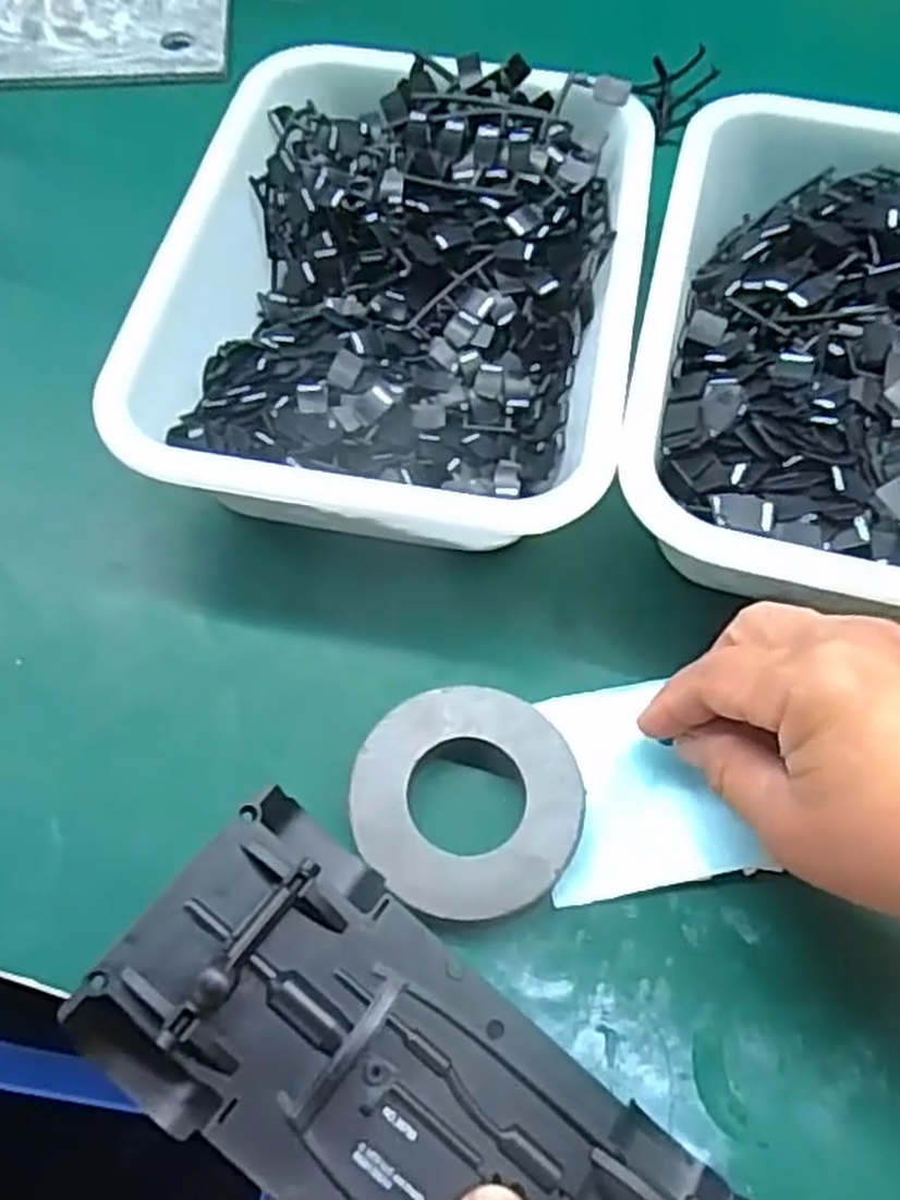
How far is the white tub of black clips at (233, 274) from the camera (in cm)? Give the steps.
Endpoints: (105, 358), (620, 453)
True span ≈ 22.3 cm
Span in pixels = √((620 - 105)² + (453 - 358)²) = 524 px
Focal length ≈ 870 px
Distance = focal length · true span / span in pixels = 870 · 22.3 / 524 = 37.0 cm
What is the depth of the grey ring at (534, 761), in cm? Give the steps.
Endpoints: (347, 804), (584, 804)
True span ≈ 8.0 cm
Span in pixels = 584 - 347 = 237 px
Distance = focal length · true span / span in pixels = 870 · 8.0 / 237 = 29.4 cm
